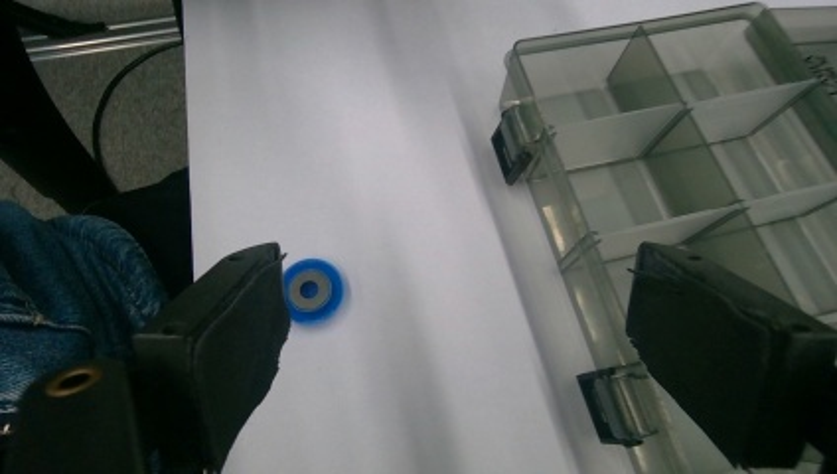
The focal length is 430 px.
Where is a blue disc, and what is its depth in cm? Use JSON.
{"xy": [312, 275], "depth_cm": 18.5}
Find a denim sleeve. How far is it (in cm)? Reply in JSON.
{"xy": [74, 269], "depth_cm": 26.1}
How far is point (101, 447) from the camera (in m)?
0.048
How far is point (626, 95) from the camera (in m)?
0.219
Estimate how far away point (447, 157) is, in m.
0.217
